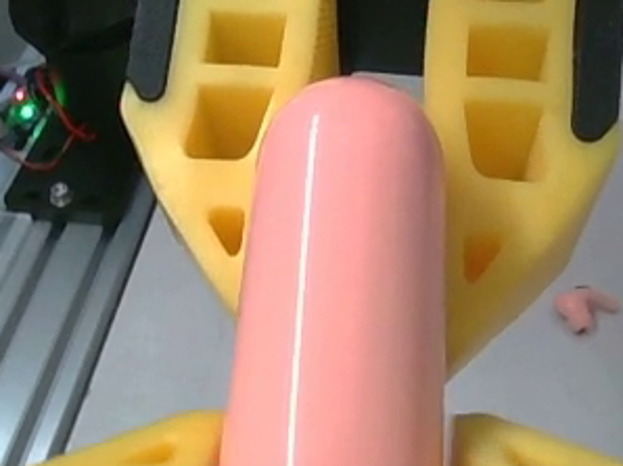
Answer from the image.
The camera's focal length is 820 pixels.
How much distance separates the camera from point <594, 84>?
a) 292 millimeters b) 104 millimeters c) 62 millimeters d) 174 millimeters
b
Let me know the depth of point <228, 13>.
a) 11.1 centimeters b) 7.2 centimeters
a
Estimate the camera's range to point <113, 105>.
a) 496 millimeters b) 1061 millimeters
a
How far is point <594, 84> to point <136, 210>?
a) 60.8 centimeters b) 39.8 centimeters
b
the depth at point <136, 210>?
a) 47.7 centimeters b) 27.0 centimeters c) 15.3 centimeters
a
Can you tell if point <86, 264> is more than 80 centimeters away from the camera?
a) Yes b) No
b
